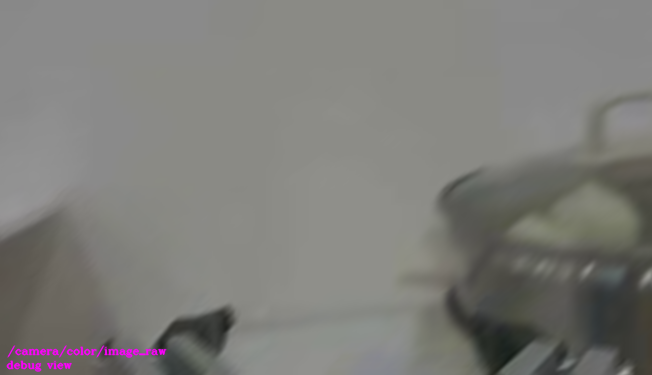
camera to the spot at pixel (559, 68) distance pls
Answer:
The spot at pixel (559, 68) sits about 697 mm away.
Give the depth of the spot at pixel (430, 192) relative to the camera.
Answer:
Somewhere near 742 mm.
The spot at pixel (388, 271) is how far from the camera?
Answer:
Looks like 764 mm.
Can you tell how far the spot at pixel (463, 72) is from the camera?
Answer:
It's 710 mm away.
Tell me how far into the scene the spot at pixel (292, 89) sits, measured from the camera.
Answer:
731 mm.
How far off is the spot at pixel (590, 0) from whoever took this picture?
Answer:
I'd estimate 678 mm.
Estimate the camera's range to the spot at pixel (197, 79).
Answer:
Somewhere near 737 mm.
